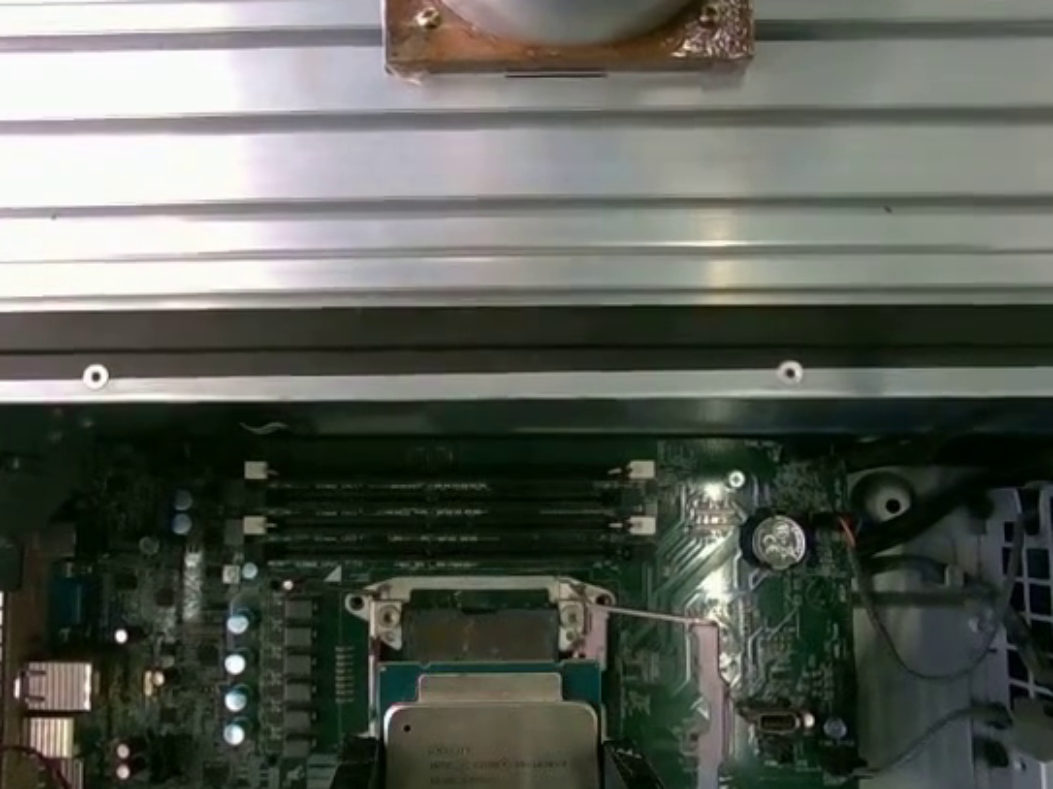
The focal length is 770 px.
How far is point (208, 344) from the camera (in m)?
0.151
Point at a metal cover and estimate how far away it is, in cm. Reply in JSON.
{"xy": [491, 782], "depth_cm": 14.6}
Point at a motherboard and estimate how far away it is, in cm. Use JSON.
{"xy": [255, 574], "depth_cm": 29.4}
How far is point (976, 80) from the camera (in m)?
0.327
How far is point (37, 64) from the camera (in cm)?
33.7
